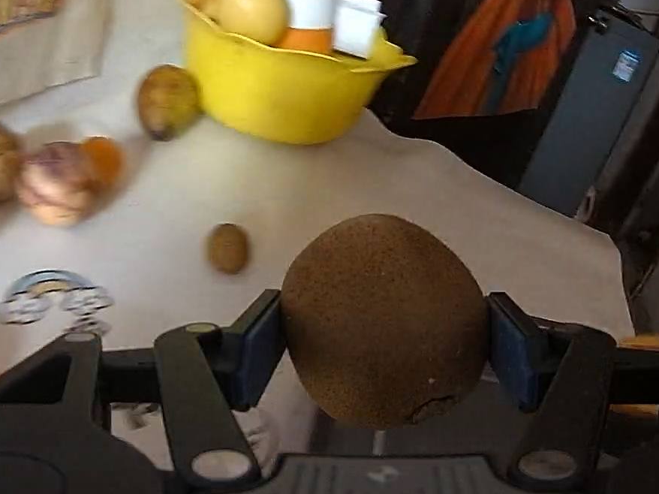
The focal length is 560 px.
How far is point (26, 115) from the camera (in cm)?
34.1
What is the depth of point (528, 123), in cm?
141.6
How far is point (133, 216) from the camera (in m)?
0.318
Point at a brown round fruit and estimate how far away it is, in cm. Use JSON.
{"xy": [385, 317], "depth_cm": 12.4}
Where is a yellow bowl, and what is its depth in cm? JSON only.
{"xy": [268, 93], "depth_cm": 42.0}
